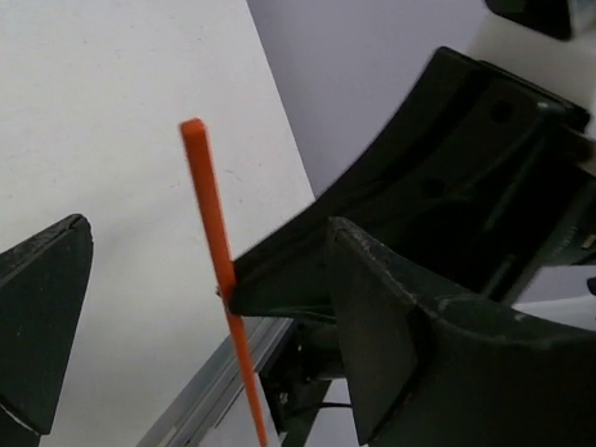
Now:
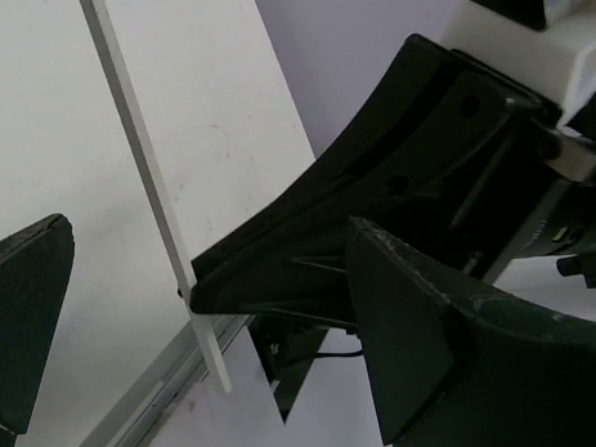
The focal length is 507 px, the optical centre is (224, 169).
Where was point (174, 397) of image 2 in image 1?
[188, 443]
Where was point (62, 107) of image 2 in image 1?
[95, 143]
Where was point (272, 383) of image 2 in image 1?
[280, 434]
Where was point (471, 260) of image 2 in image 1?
moved
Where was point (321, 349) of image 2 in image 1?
[325, 399]
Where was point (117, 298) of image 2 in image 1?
[139, 336]
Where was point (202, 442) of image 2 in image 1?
out of view
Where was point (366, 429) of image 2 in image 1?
out of view
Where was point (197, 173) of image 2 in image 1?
hidden
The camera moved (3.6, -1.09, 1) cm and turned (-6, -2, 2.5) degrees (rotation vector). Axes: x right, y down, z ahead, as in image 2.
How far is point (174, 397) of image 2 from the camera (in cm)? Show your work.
Match in image 1: (188, 443)
Lens distortion: small
With the camera's turn undone = (188, 443) rotated by (6, 2, -2.5) degrees = (217, 378)
Disparity in x = 217 - 174 = 43 px
Pixels from centre = 217 - 224 = -7 px
Depth = (focal length * move right - pixels from centre * move ahead) / disparity = (507 * 3.6 - (-7) * 1) / 43 = (1825.2 - (-7)) / 43 = 1832.2 / 43 = 42.6 cm
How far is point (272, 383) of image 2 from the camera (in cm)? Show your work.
Match in image 1: (280, 434)
Lens distortion: small
With the camera's turn undone = (280, 434) rotated by (6, 2, -2.5) degrees = (305, 368)
Disparity in x = 305 - 272 = 33 px
Pixels from centre = 305 - 224 = 81 px
Depth = (focal length * move right - pixels from centre * move ahead) / disparity = (507 * 3.6 - 81 * 1) / 33 = (1825.2 - 81) / 33 = 1744.2 / 33 = 52.9 cm
